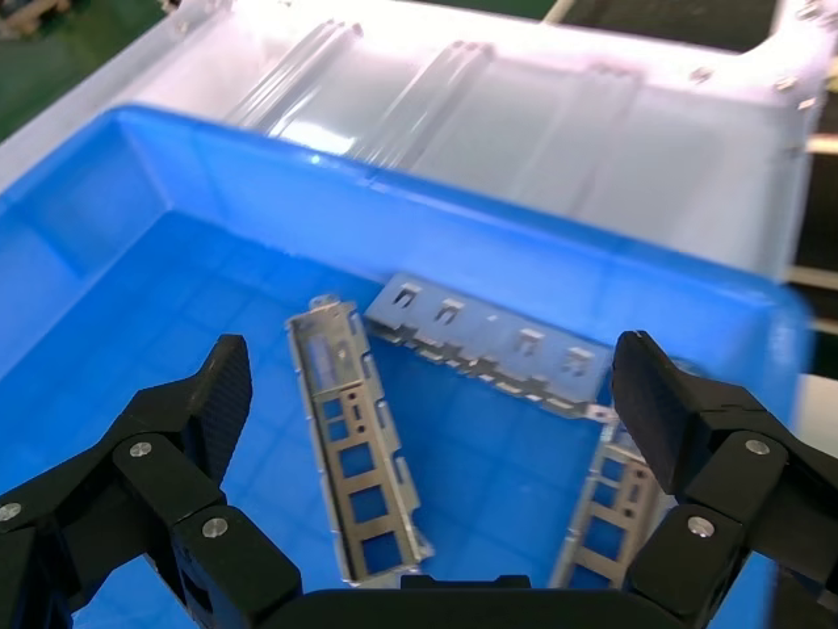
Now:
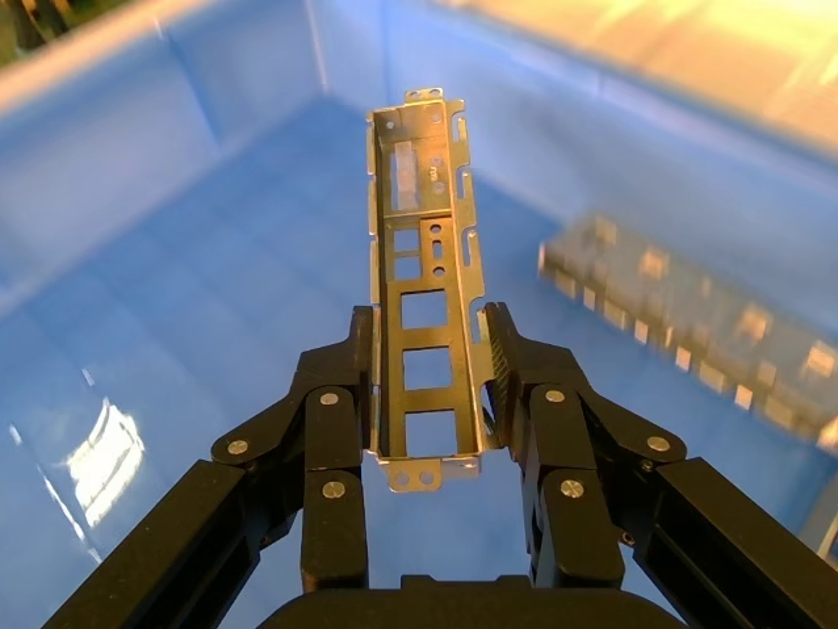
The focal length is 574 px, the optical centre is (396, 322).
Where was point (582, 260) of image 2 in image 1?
[398, 321]
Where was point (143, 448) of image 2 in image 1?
hidden
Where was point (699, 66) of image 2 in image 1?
[480, 129]
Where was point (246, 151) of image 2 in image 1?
[109, 280]
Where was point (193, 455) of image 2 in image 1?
hidden
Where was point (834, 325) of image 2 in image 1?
[584, 332]
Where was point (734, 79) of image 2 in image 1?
[508, 135]
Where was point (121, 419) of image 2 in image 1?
hidden
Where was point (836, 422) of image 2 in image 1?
[595, 406]
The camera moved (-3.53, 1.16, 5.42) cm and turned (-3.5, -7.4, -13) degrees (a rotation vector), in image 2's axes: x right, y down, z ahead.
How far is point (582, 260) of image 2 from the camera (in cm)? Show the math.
Match in image 1: (398, 321)
Lens distortion: small
Corrected for the turn = (398, 321) rotated by (3.5, 7.4, 13) degrees = (476, 295)
Parallax in x = 476 - 582 = -106 px
Pixels from centre = 476 - 396 = 80 px
Depth = (focal length × move right - pixels from centre × move ahead) / parallax = (574 × (-3.53) - 80 × 5.42) / (-106) = (-2026.22 - 433.6) / (-106) = -2459.82 / (-106) = 23.2 cm
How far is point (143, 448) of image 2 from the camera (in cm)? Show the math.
Match in image 1: hidden, so can't triangulate
Depth by eye ≈ 21.5 cm
